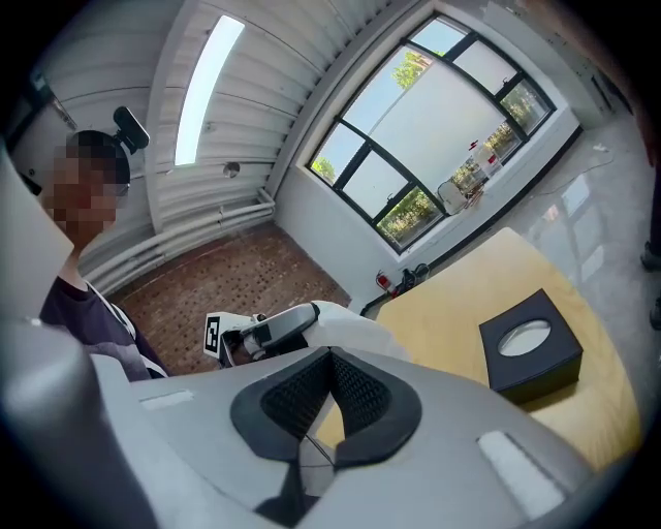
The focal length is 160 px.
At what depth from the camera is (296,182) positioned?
7.465ft

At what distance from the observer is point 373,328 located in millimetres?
165

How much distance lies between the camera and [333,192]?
225.1cm

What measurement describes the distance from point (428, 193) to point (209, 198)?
2.903 meters

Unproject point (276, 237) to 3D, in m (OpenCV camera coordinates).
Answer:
(-0.956, -0.509, 2.594)

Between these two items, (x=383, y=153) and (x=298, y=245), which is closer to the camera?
(x=383, y=153)

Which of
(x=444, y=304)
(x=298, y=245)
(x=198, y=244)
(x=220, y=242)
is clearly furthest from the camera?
(x=298, y=245)

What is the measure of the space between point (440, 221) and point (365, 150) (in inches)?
56.81

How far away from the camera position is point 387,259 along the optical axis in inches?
87.68

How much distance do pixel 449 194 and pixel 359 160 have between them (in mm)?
1297

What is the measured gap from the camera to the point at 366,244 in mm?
2277

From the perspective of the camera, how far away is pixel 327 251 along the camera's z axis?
2.623 m

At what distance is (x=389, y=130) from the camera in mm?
1632

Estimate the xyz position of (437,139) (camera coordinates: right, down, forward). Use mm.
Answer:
(1332, -1595, 1422)

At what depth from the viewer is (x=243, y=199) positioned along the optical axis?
223.9cm

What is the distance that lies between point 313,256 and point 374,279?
3.725 ft

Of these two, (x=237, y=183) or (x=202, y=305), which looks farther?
(x=237, y=183)

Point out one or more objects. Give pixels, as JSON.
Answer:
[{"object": "tissue", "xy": [525, 339]}]
